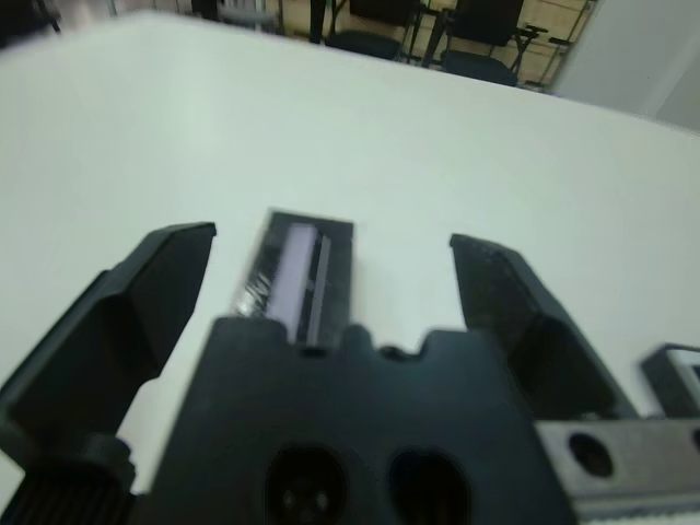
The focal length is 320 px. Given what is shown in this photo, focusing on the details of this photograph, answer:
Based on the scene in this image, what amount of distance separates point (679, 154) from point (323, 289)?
0.626m

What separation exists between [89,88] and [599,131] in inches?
26.50

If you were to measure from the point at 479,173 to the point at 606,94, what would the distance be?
9.596 feet

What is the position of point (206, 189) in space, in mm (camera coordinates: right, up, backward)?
(-97, 57, -246)

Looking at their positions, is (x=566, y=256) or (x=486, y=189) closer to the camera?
(x=566, y=256)

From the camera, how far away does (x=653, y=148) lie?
0.458 m

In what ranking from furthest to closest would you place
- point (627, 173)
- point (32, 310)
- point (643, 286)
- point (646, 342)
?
point (627, 173) > point (643, 286) > point (646, 342) > point (32, 310)

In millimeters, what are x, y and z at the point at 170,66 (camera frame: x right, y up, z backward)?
(-218, 264, -426)

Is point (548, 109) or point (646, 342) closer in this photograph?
point (646, 342)

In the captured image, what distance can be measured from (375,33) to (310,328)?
9.704 feet

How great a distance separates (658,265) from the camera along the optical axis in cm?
24.8

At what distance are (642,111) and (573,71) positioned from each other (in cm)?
56.1

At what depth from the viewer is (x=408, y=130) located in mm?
376

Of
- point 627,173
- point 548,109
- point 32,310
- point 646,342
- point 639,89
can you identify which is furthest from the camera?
point 639,89

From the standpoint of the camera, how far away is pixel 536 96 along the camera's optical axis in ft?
1.829

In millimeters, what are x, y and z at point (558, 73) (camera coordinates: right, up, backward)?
(1701, 1448, -2408)

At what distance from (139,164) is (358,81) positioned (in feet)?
1.167

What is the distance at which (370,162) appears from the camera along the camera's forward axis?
1.005ft

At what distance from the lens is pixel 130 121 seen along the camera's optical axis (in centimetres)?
30.8

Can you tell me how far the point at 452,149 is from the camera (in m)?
0.353

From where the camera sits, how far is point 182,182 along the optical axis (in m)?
0.249

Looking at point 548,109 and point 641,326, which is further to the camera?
point 548,109

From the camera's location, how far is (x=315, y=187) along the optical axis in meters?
0.265
